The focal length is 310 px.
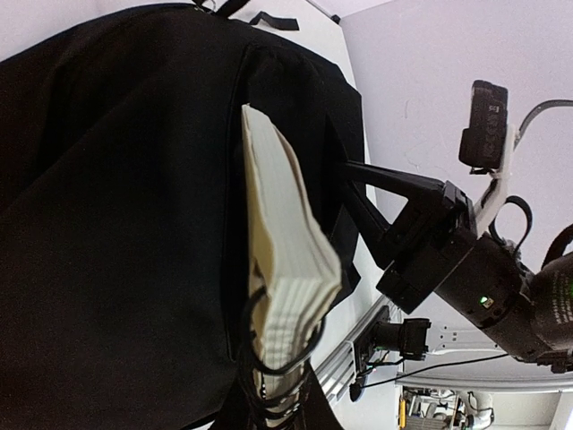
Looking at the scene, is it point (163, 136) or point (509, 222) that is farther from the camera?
point (509, 222)

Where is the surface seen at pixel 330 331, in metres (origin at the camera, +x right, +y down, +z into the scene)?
(0.091, 0.214, 0.500)

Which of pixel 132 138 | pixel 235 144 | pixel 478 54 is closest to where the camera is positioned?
pixel 132 138

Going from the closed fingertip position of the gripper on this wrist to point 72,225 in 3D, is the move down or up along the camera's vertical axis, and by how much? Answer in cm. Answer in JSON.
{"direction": "up", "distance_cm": 4.5}

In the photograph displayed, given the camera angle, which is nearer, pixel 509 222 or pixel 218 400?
pixel 218 400

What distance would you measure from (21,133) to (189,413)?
0.645 ft

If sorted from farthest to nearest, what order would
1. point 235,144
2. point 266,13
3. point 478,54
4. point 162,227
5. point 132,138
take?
point 478,54, point 266,13, point 235,144, point 162,227, point 132,138

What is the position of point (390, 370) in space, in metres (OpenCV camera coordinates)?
(0.310, 0.445, 0.727)

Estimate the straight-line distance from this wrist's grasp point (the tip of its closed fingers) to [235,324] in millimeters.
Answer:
116

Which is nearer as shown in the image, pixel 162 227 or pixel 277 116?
pixel 162 227

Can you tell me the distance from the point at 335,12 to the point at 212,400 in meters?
0.86

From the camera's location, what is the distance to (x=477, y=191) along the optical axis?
611 mm

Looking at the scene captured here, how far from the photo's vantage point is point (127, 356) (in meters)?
0.14

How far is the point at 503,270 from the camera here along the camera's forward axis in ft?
0.50

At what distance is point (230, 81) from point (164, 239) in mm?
98

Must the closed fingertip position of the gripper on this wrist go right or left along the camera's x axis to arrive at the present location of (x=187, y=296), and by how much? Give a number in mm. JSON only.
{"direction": "left", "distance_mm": 55}

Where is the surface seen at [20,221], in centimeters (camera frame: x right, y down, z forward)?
(-9.5, 0.4, 8.4)

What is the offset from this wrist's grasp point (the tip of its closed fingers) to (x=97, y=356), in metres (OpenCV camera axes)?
(-0.090, 0.020, 0.026)

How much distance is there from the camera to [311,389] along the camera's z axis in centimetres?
7.0

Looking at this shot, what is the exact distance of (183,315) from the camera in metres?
0.17

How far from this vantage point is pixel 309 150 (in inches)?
8.26

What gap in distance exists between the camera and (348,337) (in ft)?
1.80

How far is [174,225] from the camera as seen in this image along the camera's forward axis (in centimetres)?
15.6

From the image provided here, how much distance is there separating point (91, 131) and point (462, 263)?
0.672 feet

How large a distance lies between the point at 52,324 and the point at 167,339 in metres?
0.07

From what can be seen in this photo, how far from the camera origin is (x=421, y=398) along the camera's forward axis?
2633 mm
